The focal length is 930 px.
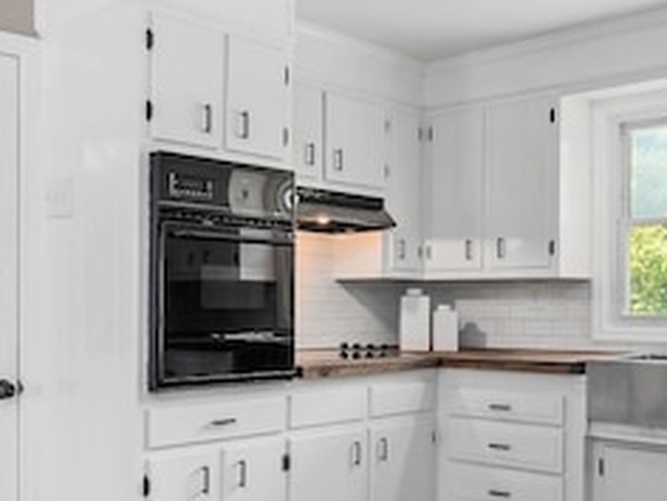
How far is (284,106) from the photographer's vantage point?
369 cm

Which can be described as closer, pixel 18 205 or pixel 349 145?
pixel 18 205

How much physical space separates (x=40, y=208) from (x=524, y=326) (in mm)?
2537

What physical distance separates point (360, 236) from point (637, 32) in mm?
1584

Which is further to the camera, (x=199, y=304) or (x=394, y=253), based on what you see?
(x=394, y=253)

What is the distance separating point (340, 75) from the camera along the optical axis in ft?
14.7

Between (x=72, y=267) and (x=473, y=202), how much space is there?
216 centimetres

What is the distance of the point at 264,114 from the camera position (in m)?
3.61

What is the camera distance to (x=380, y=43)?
4634 mm

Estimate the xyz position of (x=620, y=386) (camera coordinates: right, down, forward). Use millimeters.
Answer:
(1157, 555, 3766)

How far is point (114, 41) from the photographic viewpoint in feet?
10.8

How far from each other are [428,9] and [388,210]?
1015 millimetres

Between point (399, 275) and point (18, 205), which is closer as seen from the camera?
point (18, 205)

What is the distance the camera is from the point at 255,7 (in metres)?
3.62

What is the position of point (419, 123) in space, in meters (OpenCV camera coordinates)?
(0.45, -0.66, 4.95)

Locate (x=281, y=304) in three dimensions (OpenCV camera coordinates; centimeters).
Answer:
(-21, 22, 361)

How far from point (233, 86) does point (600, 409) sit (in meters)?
1.97

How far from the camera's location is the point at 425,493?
4.24m

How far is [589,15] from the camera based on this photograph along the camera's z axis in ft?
13.8

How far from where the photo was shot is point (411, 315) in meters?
4.80

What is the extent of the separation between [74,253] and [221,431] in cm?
85
